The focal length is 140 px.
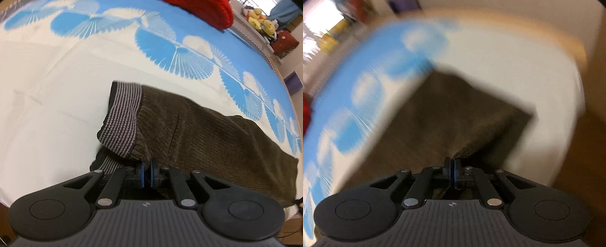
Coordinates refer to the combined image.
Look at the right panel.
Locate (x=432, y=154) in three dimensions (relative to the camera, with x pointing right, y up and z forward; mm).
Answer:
(-37, -45, 243)

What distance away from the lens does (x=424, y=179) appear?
0.258 ft

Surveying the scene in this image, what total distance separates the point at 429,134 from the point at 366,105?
0.293 metres

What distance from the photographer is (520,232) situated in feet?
0.120

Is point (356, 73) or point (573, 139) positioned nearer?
point (573, 139)

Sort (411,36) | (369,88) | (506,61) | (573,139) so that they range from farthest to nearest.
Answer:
(411,36)
(369,88)
(506,61)
(573,139)

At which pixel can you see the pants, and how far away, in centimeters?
[454,118], 28.7 centimeters

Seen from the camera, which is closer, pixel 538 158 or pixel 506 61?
pixel 538 158

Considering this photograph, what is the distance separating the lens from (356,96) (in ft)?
1.555

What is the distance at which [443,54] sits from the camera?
0.405 meters

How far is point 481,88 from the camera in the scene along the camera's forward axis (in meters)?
0.303

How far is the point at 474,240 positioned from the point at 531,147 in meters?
0.223

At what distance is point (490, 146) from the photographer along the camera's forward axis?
8.57 inches

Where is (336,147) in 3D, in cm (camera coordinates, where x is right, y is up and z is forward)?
(-42.0, -7.0, 37.9)

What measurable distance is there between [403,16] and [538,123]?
4.281ft

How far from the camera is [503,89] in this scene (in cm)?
28.6

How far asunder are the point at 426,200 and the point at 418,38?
637 millimetres

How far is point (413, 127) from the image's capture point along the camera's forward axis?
302mm
